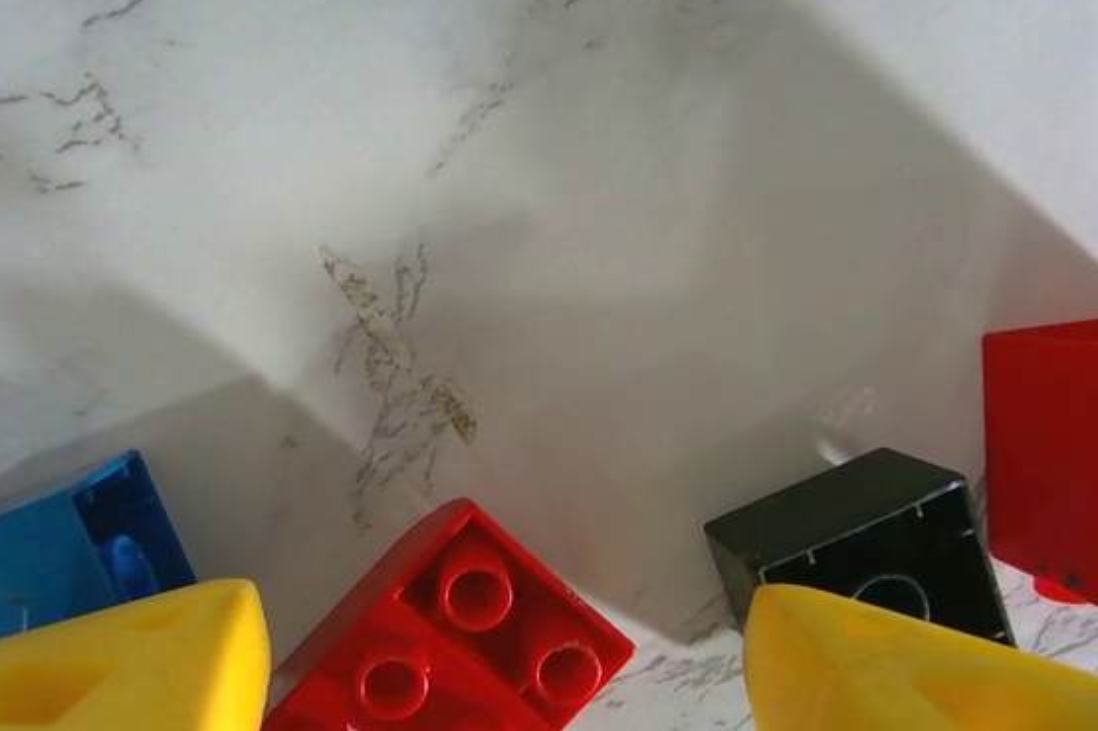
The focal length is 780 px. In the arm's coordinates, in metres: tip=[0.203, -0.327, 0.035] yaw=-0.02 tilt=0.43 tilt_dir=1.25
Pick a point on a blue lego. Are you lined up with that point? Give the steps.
Blue lego: at (26, 557)
Spot straight below the gripper: (500, 608)
Offset right in the image ≈ -0.053 m
Offset up in the image ≈ 0.011 m
Image right, in the arm's axes = (cos(yaw), sin(yaw)) = (cos(-0.02), sin(-0.02)) = (1.000, -0.020)
Image up, in the arm's axes = (-sin(yaw), cos(yaw)) = (0.020, 1.000)
Move = offset right * image right + offset up * image up = -0.053 * (1.000, -0.020) + 0.011 * (0.020, 1.000) = (-0.053, 0.012) m
Goal = tip + move = (0.203, -0.327) + (-0.053, 0.012) = (0.150, -0.315) m
Length of the move = sqrt((-0.053)^2 + 0.012^2) = 0.054 m
Lined up (within 0.02 m)? 0.054 >= 0.02, so no
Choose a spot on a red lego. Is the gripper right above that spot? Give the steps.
Red lego: at (452, 662)
Spot straight below the gripper: (500, 608)
Offset right in the image ≈ -0.006 m
Offset up in the image ≈ -0.008 m
Image right, in the arm's axes = (cos(yaw), sin(yaw)) = (cos(-0.02), sin(-0.02)) = (1.000, -0.020)
Image up, in the arm's axes = (-sin(yaw), cos(yaw)) = (0.020, 1.000)
Move = offset right * image right + offset up * image up = -0.006 * (1.000, -0.020) + (-0.008) * (0.020, 1.000) = (-0.006, -0.008) m
Goal = tip + move = (0.203, -0.327) + (-0.006, -0.008) = (0.197, -0.335) m
Length of the move = sqrt((-0.006)^2 + (-0.008)^2) = 0.010 m
Lined up (within 0.02 m)? 0.010 < 0.02, so yes
